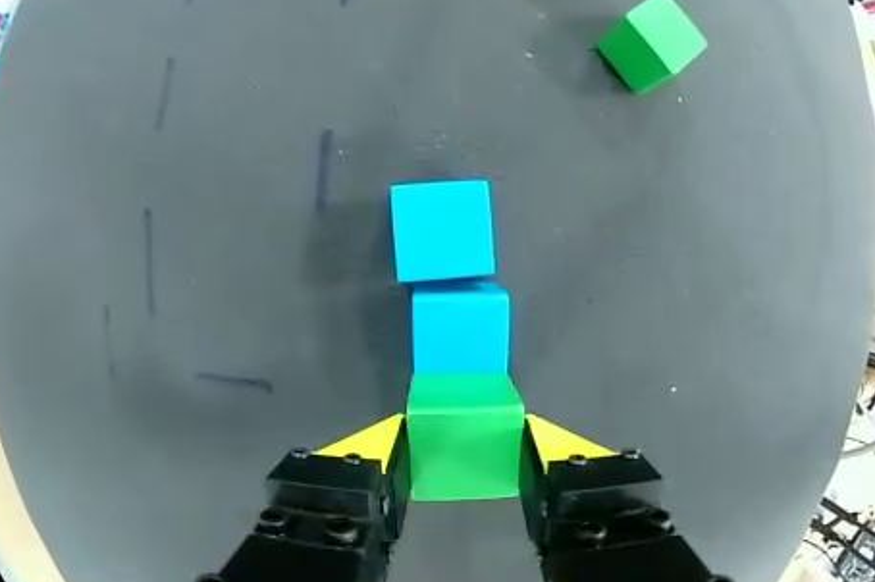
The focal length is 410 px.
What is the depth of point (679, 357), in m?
0.166
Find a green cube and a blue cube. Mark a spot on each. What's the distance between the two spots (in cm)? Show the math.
Green cube: at (652, 41), depth: about 12.4 cm
Blue cube: at (442, 218), depth: about 12.2 cm
Difference across the image: about 10.5 cm
Depth difference = 12.4 - 12.2 = 0.2 cm
Total distance = sqrt(difference across the image^2 + depth difference^2) = sqrt(10.5^2 + 0.2^2) = 10.5 cm
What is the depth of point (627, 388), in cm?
16.4
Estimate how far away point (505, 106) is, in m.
0.151
